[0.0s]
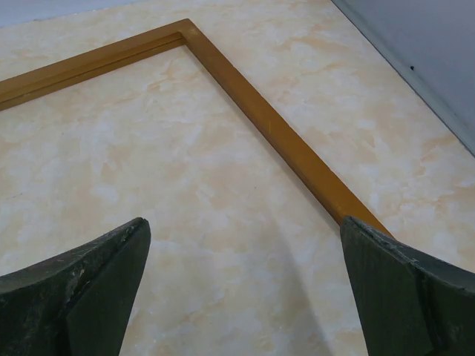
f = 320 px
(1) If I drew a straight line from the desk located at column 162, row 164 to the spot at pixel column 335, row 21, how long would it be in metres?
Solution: They're about 0.277 m apart.
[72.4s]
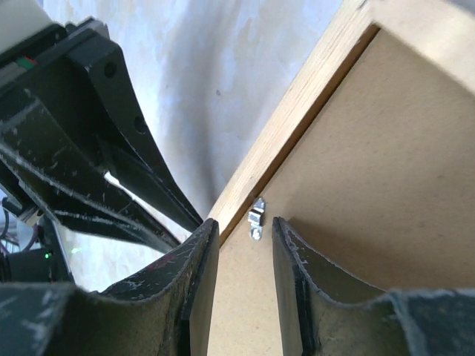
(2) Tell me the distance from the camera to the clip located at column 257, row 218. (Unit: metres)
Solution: Around 0.159 m.
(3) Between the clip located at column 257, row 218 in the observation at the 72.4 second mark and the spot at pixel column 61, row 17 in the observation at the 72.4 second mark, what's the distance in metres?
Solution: About 0.440 m.
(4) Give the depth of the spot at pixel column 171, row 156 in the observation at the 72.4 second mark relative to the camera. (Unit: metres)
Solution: Approximately 0.249 m.
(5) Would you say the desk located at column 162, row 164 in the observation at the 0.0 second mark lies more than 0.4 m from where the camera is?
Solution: no
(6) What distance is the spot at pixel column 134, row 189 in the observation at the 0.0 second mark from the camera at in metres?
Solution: Somewhere near 0.260 m.
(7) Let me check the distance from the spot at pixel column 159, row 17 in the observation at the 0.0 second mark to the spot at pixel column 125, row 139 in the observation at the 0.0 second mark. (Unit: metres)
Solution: 0.200 m or so.
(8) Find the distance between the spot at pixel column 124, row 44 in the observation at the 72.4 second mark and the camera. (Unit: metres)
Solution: About 0.298 m.
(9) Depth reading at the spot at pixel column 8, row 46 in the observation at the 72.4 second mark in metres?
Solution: Roughly 0.130 m from the viewpoint.
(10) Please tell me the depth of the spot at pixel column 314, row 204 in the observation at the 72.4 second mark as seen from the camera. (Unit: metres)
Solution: It's about 0.138 m away.
